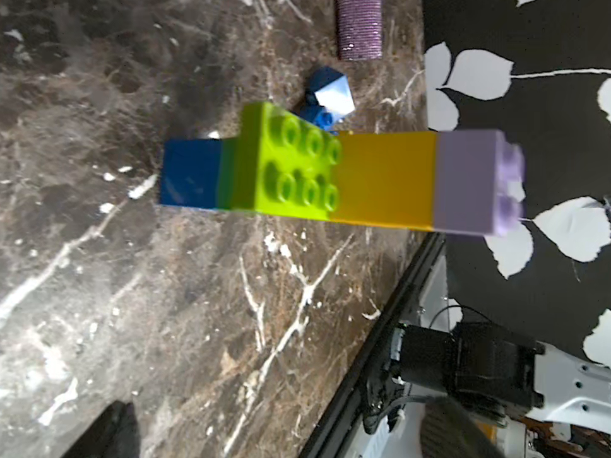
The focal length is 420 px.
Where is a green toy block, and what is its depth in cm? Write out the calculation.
Location: (286, 153)
Edge pixels: (282, 216), (293, 115)
Span in pixels = sqrt((293 - 282)^2 + (216 - 115)^2) = 102 px
Real span ≈ 3.0 cm
Depth = focal length * real span / span in pixels = 420 * 3.0 / 102 = 12.4 cm
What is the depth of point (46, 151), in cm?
17.0
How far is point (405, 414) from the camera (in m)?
0.585
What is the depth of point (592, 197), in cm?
64.8
